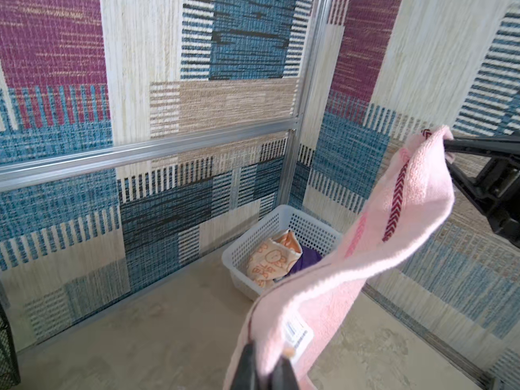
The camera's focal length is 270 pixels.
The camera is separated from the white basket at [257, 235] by 851 millimetres.
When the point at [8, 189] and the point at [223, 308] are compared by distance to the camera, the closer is the point at [8, 189].
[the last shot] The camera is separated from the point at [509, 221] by 226 millimetres.
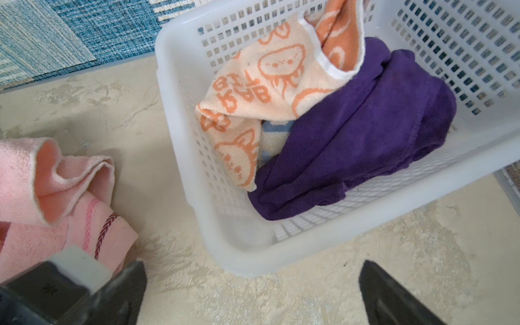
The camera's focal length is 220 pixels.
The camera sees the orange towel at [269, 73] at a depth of 210 millimetres.
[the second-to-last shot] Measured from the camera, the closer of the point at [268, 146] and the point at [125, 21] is the point at [125, 21].
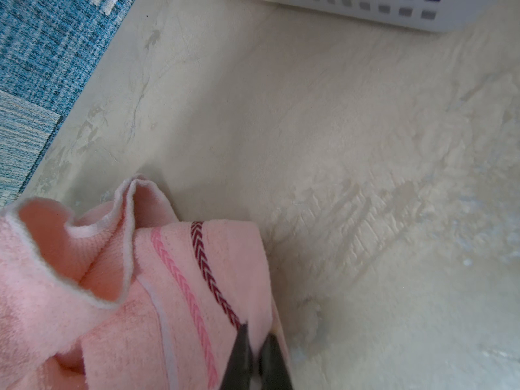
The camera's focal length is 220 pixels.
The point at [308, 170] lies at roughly 141 millimetres from the camera.
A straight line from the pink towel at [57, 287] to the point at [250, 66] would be 186 millimetres long.
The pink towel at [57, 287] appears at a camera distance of 125 millimetres.
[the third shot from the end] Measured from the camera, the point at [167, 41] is 497 millimetres away.
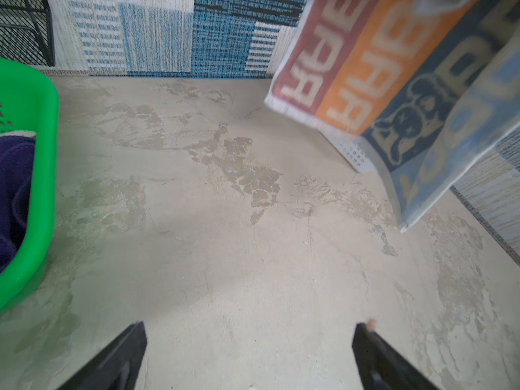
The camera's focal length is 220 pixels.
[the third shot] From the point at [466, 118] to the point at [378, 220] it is 65 millimetres.
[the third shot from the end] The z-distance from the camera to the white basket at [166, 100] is 206 millimetres.
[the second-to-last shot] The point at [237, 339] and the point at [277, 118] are 126 millimetres apart.
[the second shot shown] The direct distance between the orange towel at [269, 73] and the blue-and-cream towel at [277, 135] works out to 58 millimetres.
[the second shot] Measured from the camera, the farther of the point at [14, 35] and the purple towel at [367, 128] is the point at [14, 35].
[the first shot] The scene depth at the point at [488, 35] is 496 millimetres.
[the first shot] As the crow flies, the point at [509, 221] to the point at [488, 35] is 473 millimetres.
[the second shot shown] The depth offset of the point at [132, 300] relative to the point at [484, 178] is -173 millimetres.
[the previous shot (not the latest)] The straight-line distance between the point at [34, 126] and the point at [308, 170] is 373 millimetres.
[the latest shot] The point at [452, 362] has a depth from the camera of 330 millimetres.
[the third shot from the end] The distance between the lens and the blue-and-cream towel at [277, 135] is 232 millimetres.
